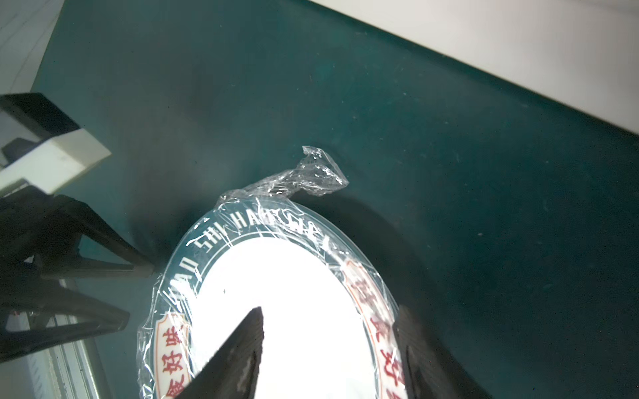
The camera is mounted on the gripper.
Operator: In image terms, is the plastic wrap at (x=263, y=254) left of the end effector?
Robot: Yes
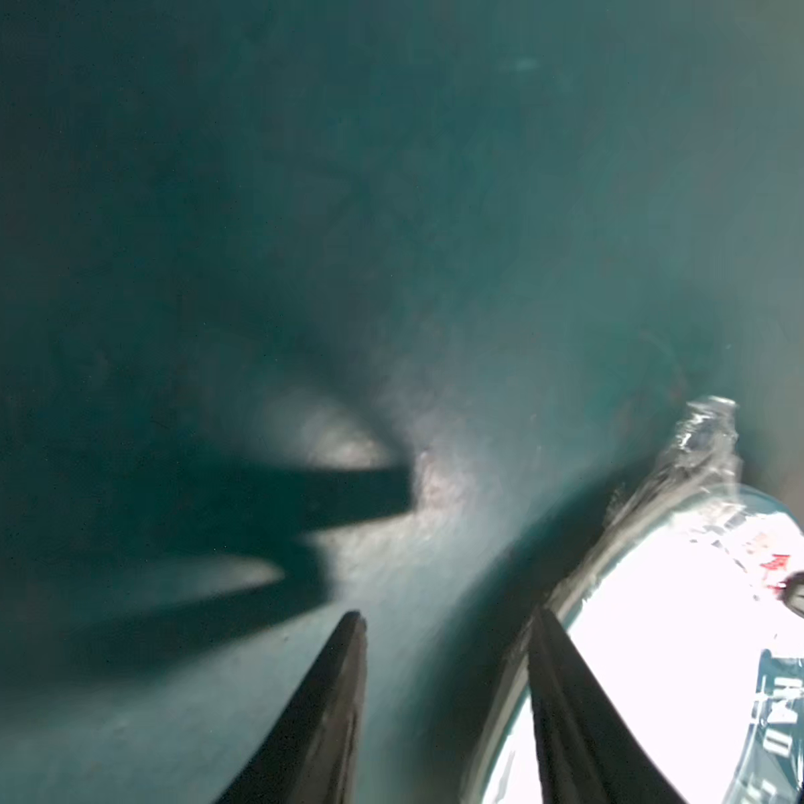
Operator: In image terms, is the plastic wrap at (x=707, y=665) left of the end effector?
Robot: No
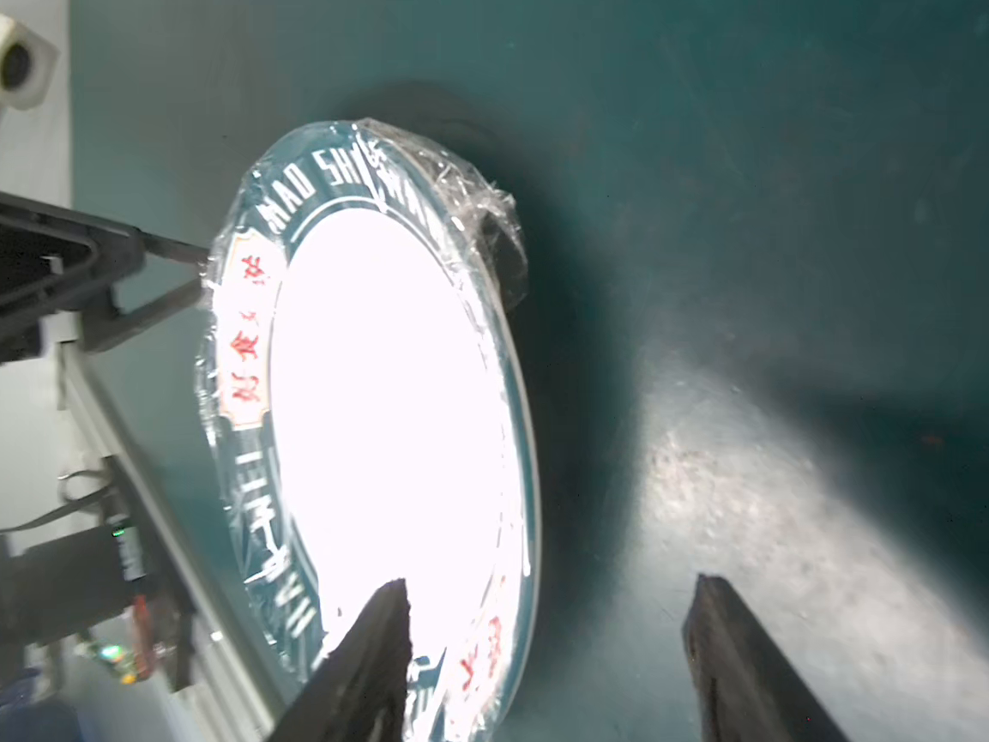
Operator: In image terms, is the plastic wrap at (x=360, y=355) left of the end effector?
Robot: Yes
